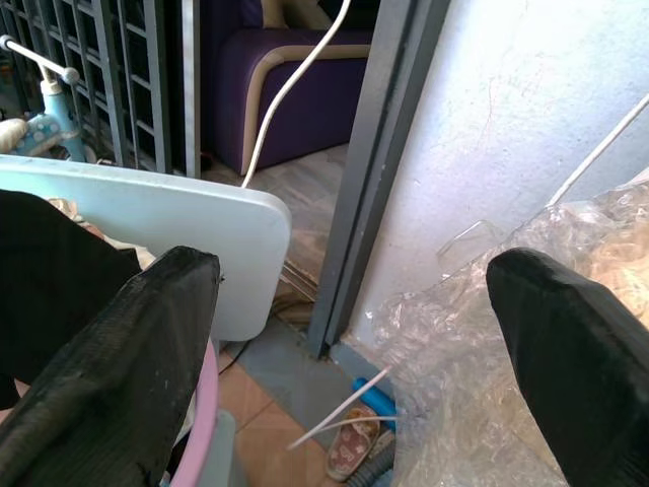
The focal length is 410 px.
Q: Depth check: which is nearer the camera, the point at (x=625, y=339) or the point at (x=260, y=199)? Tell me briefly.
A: That would be the point at (x=625, y=339).
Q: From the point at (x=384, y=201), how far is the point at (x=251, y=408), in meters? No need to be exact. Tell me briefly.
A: That's roughly 0.57 meters.
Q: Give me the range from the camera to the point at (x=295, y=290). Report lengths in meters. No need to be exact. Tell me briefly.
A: Its depth is about 1.26 meters.
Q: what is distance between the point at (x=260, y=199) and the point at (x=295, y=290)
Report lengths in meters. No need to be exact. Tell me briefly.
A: ~0.87 meters
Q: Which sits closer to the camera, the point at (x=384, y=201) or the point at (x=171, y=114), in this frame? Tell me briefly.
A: The closer one is the point at (x=384, y=201).
